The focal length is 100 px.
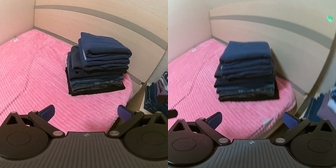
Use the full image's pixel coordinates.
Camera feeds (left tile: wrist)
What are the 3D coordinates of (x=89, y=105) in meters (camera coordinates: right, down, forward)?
(0.031, 0.118, 0.509)

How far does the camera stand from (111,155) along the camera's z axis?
1.56 inches

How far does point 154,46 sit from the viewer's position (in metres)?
0.44

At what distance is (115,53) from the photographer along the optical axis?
1.319 feet

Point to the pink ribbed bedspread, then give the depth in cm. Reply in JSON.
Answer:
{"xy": [27, 80], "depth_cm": 58.5}

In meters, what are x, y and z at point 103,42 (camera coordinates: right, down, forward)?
(0.093, -0.199, 0.418)

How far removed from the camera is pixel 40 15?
93.2 centimetres

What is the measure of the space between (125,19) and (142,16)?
120 mm

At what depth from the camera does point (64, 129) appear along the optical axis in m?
0.43

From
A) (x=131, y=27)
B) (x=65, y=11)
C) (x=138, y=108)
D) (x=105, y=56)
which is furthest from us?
(x=65, y=11)

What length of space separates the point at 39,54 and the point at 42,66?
17.5 centimetres

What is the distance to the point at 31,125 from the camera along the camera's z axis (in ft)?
0.24

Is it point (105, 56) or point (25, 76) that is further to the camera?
point (25, 76)

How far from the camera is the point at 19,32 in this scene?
0.92 m

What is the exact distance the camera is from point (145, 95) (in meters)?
0.57

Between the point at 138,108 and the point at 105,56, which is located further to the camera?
the point at 138,108

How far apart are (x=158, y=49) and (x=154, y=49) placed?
0.094 ft

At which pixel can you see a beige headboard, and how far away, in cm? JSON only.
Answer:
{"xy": [114, 26], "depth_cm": 54.5}

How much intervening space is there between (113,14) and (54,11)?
0.67 m
